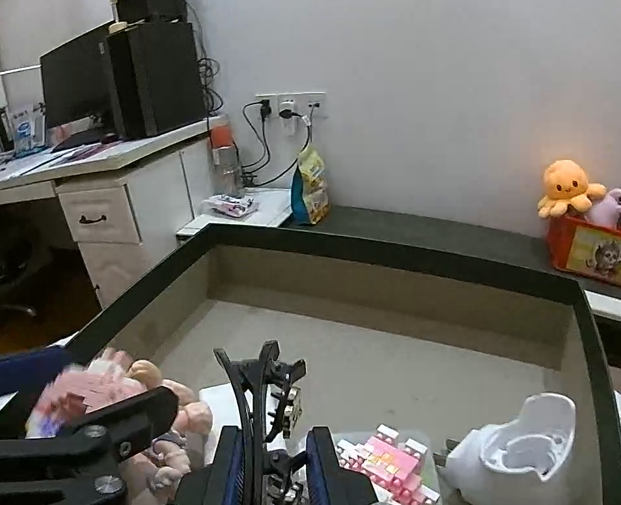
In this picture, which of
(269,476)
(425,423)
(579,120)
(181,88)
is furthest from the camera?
(181,88)

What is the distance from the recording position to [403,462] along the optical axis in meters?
0.11

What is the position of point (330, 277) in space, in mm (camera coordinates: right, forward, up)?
(14, 279, -17)

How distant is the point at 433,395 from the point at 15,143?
2294 millimetres

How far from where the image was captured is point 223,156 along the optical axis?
1.26m

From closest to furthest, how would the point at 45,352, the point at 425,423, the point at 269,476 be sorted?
the point at 269,476, the point at 45,352, the point at 425,423

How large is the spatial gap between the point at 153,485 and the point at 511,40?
1.22 meters

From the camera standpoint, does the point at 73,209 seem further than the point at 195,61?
No

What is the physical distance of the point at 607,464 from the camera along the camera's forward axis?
0.11m

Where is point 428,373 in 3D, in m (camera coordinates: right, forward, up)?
(0.071, 0.223, -0.069)

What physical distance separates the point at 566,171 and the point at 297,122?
2.631 ft

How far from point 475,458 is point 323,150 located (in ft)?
3.94

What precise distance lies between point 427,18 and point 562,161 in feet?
1.71

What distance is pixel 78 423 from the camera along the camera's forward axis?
0.312 ft

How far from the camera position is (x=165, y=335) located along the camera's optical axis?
25.3 cm

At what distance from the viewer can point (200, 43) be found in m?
1.21

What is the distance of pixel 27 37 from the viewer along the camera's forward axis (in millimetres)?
1428

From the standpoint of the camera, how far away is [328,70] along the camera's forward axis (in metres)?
1.14

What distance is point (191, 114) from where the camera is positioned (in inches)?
47.09

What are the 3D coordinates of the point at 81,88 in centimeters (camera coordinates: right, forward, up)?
(-83.7, 127.3, 67.8)

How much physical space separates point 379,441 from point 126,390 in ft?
0.32

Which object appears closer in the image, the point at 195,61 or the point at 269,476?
the point at 269,476

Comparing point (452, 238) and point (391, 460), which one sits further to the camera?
point (452, 238)
